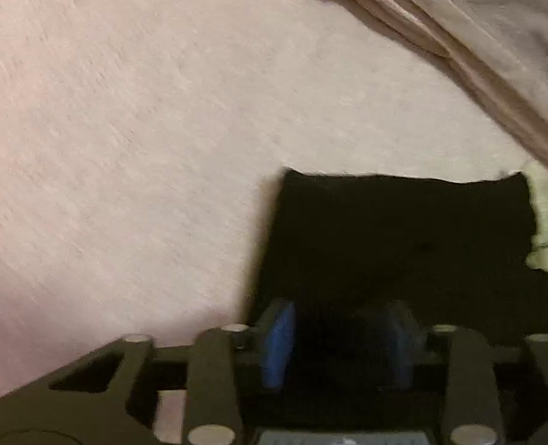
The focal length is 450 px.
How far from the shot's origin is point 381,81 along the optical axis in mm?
268

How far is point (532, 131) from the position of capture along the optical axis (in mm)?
320

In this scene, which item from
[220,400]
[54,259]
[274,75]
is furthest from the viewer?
[274,75]

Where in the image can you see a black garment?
(404,240)

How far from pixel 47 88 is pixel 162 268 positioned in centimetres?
9.2

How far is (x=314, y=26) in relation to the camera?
0.830ft

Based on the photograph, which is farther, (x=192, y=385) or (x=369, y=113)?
(x=369, y=113)

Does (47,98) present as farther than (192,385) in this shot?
Yes

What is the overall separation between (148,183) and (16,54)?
86 mm

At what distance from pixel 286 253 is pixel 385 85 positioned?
0.137m

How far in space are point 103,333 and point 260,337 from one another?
3.17 inches

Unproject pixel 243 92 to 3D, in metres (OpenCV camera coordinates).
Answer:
(-0.016, -0.065, 0.220)

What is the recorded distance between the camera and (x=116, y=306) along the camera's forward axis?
0.160 m

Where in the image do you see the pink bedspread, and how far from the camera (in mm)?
(86, 120), 175 mm

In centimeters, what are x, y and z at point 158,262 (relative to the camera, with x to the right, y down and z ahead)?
(-4.6, 1.6, 17.3)

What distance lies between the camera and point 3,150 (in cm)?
15.4

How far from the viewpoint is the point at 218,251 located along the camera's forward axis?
0.186 meters

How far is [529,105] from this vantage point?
0.306m

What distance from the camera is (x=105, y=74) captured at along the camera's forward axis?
184 mm
